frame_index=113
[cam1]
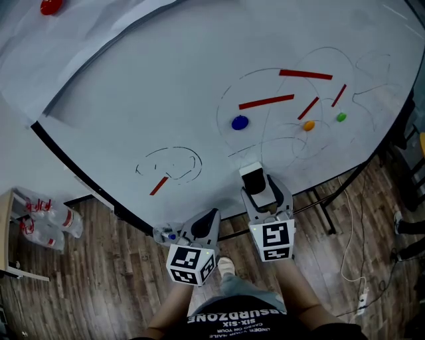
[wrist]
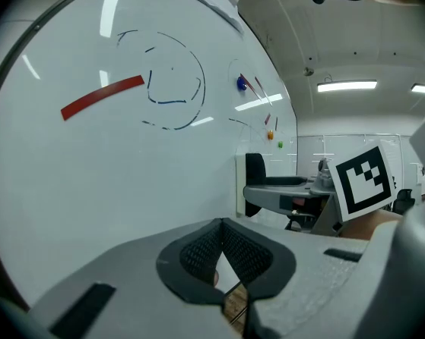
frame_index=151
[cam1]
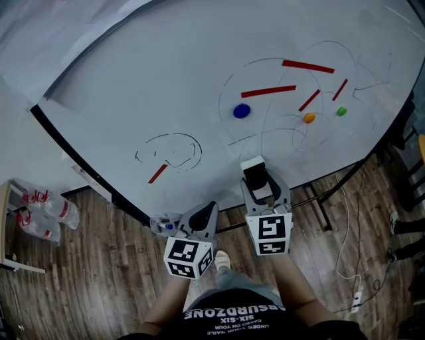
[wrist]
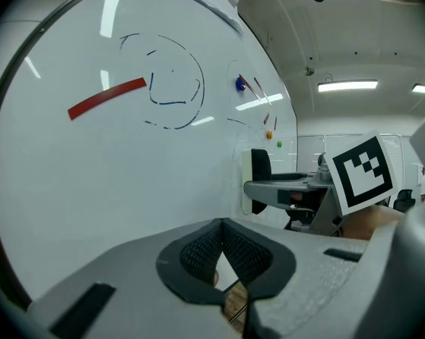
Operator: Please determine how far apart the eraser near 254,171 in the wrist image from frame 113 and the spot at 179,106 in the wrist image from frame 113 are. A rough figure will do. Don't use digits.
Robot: Fourteen centimetres.
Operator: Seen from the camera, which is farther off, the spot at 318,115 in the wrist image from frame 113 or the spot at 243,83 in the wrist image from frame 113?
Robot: The spot at 318,115 in the wrist image from frame 113.
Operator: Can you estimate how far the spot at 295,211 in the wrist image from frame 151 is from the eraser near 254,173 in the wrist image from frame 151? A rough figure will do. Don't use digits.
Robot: Eight centimetres.
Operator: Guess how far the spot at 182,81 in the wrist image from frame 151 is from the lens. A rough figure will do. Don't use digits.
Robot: Twelve centimetres.
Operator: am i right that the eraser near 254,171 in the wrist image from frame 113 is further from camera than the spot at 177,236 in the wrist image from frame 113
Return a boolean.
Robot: True
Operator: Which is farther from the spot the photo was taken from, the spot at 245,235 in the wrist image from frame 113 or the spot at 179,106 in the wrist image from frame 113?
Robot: The spot at 179,106 in the wrist image from frame 113.
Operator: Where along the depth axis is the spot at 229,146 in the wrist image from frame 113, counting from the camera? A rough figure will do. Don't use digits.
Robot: Eighteen centimetres.
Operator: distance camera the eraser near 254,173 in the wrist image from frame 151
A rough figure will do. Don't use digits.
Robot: Eighteen centimetres.
